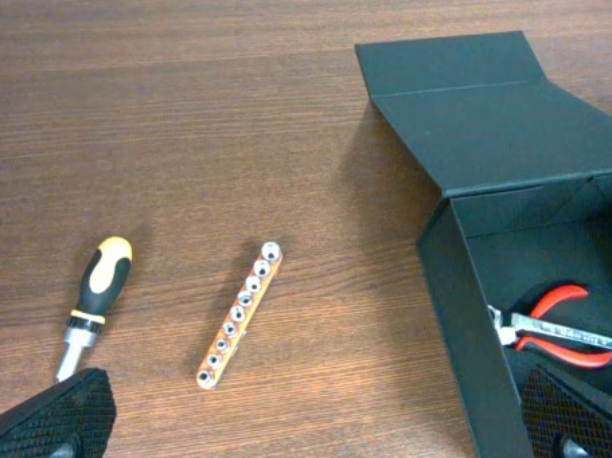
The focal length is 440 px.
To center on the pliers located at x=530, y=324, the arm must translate right.
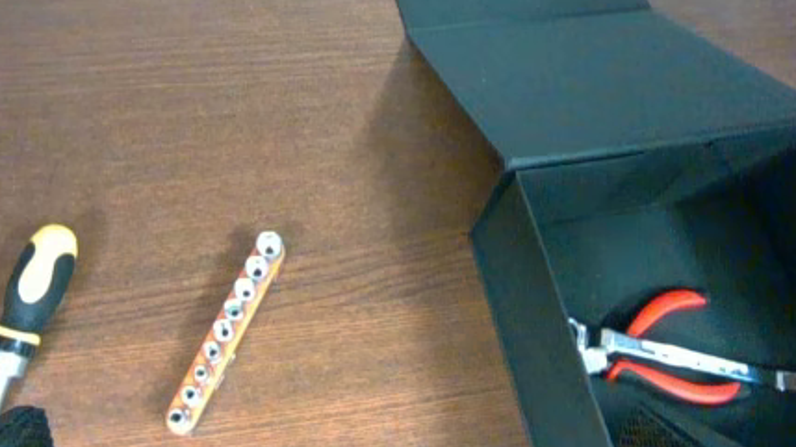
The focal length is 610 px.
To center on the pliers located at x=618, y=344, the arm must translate right.
